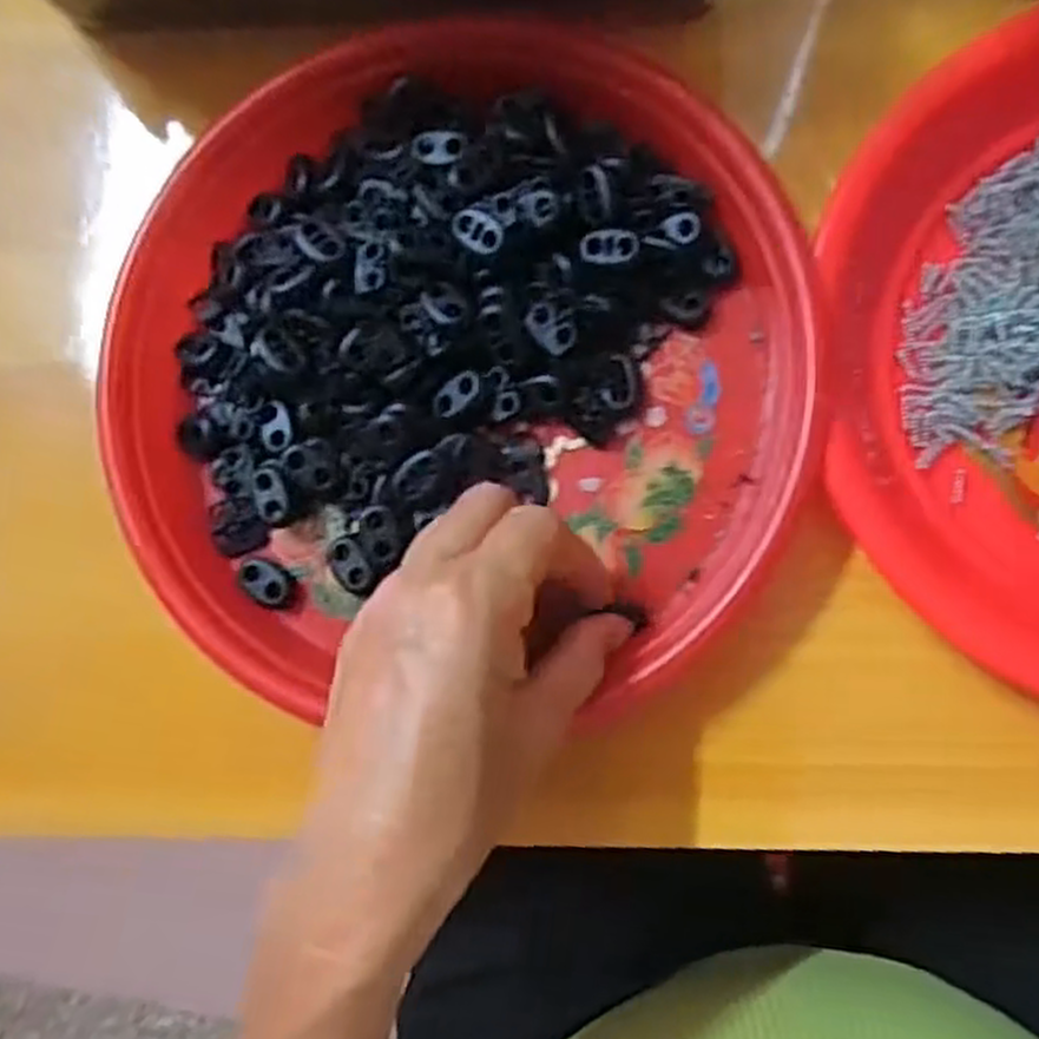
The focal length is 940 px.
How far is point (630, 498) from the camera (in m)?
0.298
